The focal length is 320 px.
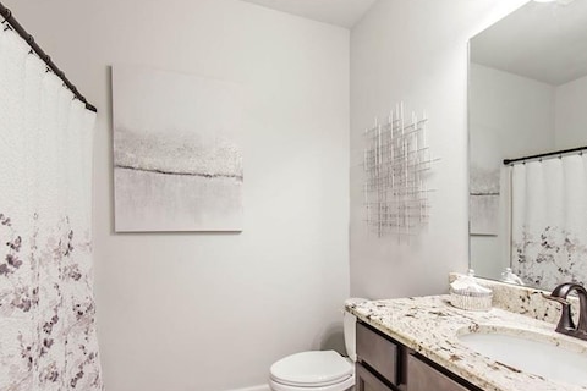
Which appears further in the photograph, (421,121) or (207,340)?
(207,340)

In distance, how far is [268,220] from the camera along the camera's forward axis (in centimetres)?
226

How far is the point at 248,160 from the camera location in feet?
7.33

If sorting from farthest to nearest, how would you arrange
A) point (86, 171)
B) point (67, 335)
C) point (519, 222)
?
point (86, 171), point (67, 335), point (519, 222)

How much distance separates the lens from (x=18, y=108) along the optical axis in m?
1.15

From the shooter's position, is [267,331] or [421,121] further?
[267,331]

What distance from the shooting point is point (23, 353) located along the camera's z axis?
1.12m

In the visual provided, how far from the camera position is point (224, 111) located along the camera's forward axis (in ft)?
7.13

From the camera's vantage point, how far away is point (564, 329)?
0.90 metres

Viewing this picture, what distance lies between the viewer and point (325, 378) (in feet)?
5.18

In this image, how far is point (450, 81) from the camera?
60.2 inches

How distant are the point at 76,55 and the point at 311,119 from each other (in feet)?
4.76

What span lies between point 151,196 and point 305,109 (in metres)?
1.19

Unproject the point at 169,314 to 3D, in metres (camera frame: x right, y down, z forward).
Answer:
(-0.77, 0.75, 2.03)

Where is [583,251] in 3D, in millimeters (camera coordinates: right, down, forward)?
(932, 179, 977)

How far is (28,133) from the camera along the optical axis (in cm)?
121

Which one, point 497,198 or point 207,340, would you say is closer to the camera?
point 497,198

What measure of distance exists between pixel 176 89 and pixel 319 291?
1657mm

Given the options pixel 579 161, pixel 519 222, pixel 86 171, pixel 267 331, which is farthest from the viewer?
pixel 267 331

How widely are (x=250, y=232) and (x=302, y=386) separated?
101 cm

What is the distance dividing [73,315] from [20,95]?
0.99 metres

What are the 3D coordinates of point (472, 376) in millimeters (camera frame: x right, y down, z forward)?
(400, 405, 679)

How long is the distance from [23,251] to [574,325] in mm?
1786
